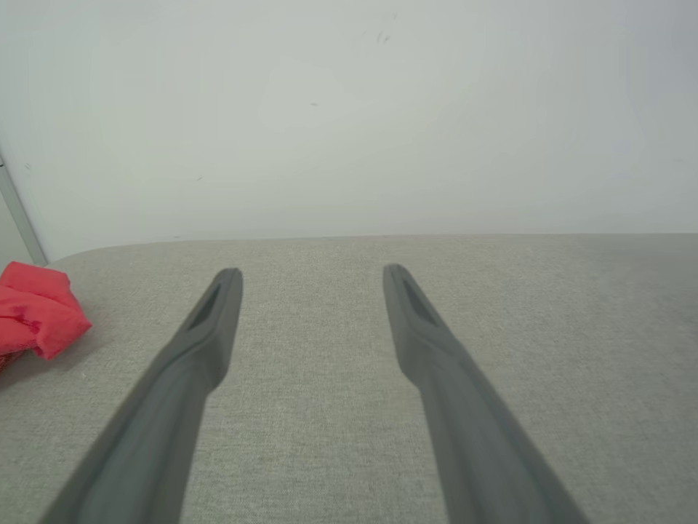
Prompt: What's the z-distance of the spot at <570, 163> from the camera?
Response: approximately 0.623 meters

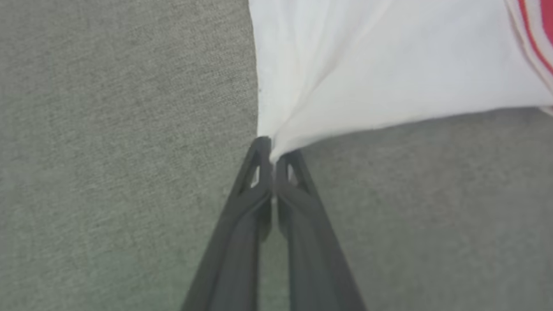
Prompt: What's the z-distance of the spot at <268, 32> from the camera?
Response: approximately 0.138 meters

